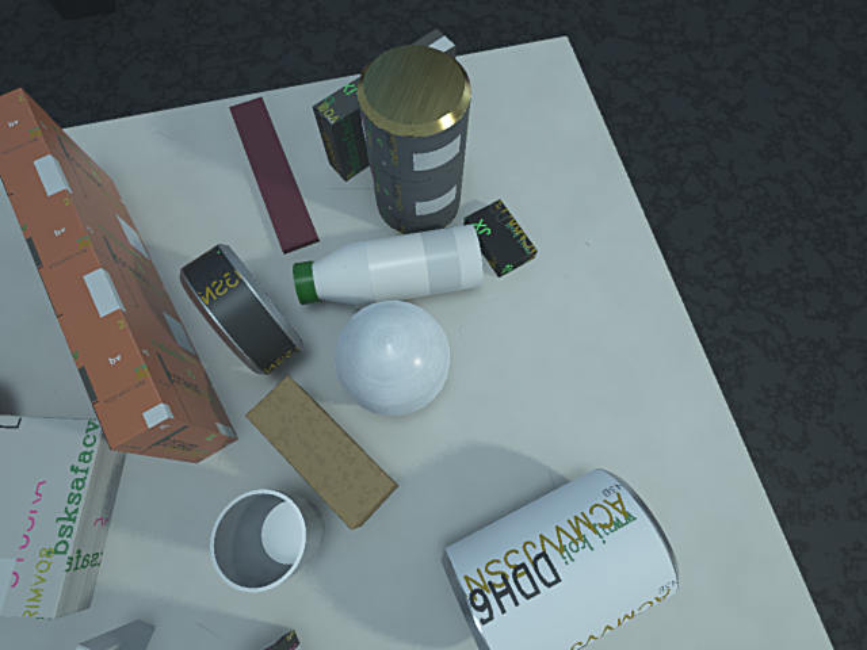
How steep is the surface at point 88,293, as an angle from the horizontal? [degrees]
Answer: 0
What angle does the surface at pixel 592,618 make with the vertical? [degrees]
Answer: 56
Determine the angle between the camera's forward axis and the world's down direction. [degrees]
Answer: 19
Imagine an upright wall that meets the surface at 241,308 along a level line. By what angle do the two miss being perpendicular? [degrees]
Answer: 26
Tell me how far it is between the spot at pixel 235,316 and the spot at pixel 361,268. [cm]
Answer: 9
